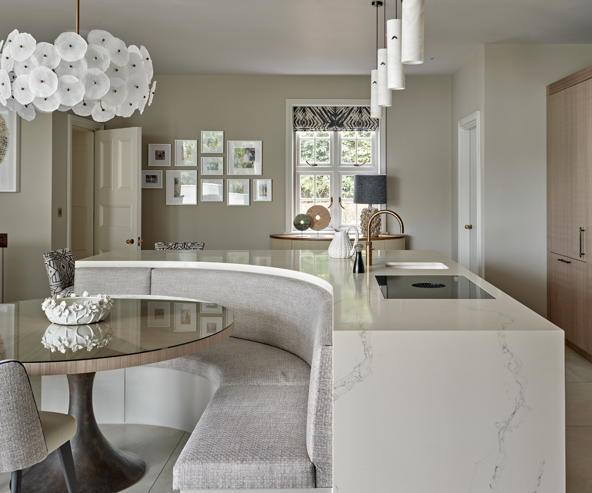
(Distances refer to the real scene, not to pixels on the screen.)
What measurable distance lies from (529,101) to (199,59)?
3.16m

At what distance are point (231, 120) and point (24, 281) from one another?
279 centimetres

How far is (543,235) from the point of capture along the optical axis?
5451mm

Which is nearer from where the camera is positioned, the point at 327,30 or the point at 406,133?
the point at 327,30

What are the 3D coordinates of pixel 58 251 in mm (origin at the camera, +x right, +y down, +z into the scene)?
(-1847, 37, 4553)

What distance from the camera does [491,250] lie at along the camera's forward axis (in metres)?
5.53

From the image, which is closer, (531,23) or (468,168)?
(531,23)

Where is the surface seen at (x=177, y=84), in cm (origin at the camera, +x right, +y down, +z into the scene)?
(-133, -181, 664)

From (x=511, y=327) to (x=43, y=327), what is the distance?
1695mm

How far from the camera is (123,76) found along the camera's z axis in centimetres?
258

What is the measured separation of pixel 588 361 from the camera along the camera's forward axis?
14.9 ft

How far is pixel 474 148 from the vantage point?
6104 millimetres

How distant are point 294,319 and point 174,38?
327 cm

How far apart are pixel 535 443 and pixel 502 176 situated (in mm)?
4230

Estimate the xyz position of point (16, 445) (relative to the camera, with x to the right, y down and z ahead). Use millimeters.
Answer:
(-806, 576, 1664)

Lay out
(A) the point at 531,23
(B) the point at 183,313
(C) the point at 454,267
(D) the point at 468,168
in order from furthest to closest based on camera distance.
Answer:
(D) the point at 468,168 > (A) the point at 531,23 > (C) the point at 454,267 > (B) the point at 183,313

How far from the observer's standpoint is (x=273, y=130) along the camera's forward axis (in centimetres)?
672

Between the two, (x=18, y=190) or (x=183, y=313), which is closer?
(x=183, y=313)

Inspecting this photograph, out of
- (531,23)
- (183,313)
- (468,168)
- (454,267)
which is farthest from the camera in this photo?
(468,168)

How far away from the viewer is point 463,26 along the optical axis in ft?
15.9

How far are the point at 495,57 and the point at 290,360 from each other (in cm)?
391

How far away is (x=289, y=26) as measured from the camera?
4.82 m

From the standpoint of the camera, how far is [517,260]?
5.50 meters
